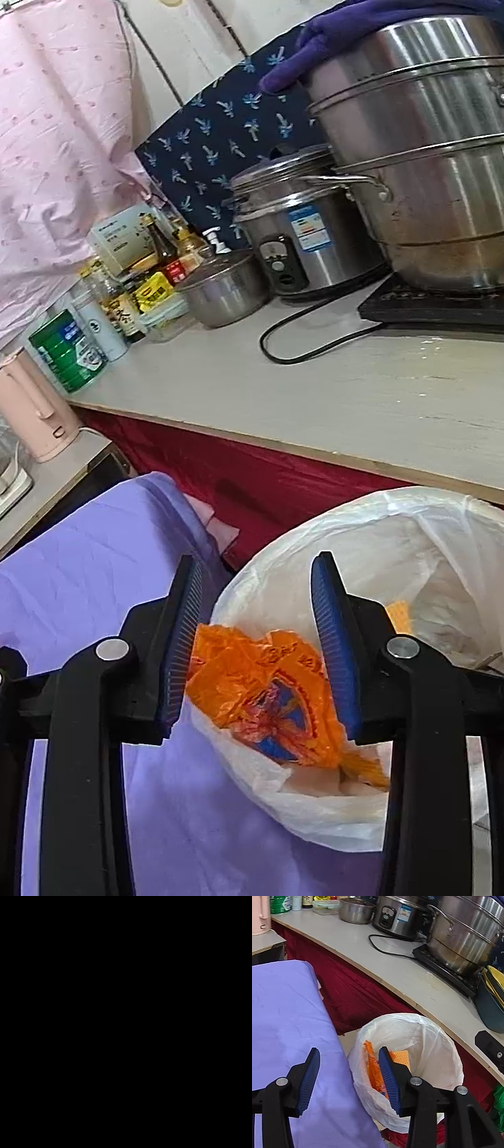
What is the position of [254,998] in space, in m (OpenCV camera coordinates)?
(-0.292, -0.051, 0.298)

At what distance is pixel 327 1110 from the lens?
228 millimetres

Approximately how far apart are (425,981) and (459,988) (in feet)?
0.55

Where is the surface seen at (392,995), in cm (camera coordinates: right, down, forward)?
(4.3, -7.6, 46.2)

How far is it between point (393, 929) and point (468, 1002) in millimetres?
440

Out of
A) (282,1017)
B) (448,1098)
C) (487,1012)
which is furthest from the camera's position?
(487,1012)

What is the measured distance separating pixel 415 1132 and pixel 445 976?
1.830 ft

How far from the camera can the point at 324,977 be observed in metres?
0.71

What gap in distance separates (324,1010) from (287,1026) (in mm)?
98

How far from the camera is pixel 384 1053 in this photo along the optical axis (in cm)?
11.3

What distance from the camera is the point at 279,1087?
0.213 ft

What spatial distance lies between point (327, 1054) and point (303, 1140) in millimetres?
169

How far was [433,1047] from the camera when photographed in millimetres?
410

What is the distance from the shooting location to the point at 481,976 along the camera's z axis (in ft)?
1.55

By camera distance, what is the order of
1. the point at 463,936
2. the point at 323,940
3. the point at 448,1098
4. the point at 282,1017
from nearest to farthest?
the point at 448,1098 < the point at 282,1017 < the point at 463,936 < the point at 323,940

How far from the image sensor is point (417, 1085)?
0.08 m

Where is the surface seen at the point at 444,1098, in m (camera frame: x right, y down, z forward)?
(0.039, 0.042, 0.077)

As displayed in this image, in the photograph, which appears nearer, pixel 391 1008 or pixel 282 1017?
pixel 282 1017

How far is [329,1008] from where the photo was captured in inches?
31.64

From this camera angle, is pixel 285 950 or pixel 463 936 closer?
pixel 463 936

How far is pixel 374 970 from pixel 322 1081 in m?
0.33

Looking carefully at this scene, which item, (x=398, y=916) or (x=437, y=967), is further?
(x=398, y=916)

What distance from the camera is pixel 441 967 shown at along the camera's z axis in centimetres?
51.0
